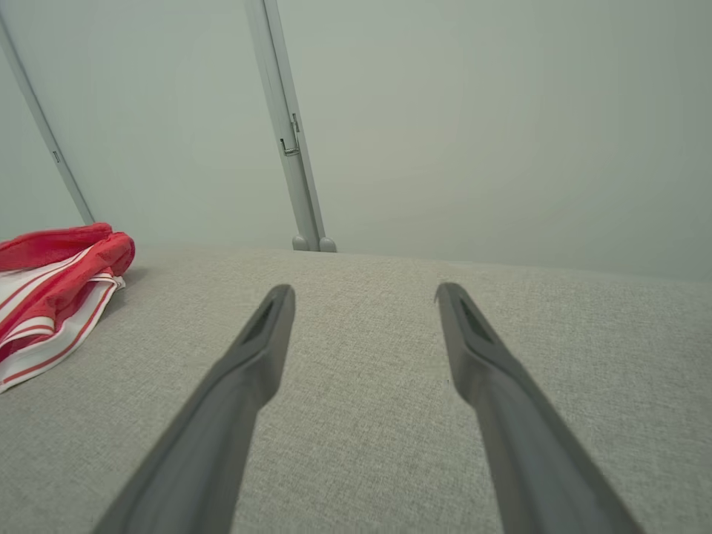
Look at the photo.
Question: What's the length of the vector from the metal post at (x=294, y=149) to the spot at (x=604, y=392)?
Answer: 63.3 cm

Question: From this vantage point, how far off is the spot at (x=344, y=164)?
Answer: 65.9 cm

Question: how far between the spot at (x=477, y=171) and the spot at (x=62, y=426)
Answer: 54.9 cm

Question: I'd like the distance from the camera to the spot at (x=271, y=145).
Answer: 70.7 cm

